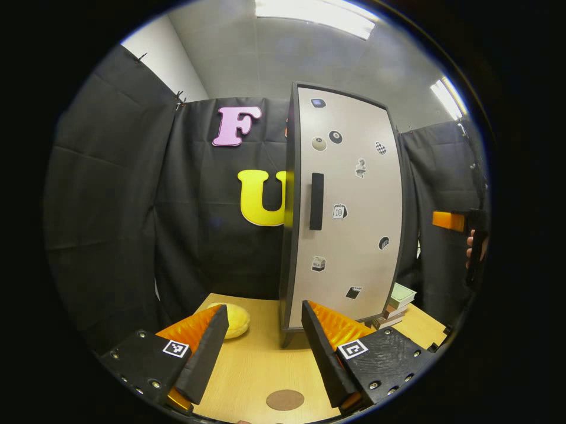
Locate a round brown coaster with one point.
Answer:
[285, 400]

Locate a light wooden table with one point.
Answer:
[254,365]

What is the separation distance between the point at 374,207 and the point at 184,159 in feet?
3.223

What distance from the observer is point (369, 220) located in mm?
493

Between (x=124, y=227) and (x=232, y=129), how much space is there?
835mm

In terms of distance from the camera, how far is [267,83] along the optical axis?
5.314 feet

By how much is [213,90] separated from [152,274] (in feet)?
7.408

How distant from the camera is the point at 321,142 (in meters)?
0.476

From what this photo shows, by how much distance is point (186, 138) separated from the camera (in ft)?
3.093

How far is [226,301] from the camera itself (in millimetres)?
783

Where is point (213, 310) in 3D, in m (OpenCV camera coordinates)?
(-0.056, 0.093, 0.128)

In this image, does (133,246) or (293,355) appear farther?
(133,246)

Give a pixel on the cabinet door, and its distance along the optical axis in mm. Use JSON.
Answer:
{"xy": [355, 206], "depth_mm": 487}

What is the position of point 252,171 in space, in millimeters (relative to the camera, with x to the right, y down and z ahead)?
(-152, -235, 928)

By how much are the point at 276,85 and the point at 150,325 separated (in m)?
2.671

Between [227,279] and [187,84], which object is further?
[187,84]

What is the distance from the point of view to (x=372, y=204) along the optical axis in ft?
1.635

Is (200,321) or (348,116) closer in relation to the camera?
(200,321)

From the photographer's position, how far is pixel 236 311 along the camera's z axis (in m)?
0.541

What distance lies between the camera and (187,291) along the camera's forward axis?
878 millimetres
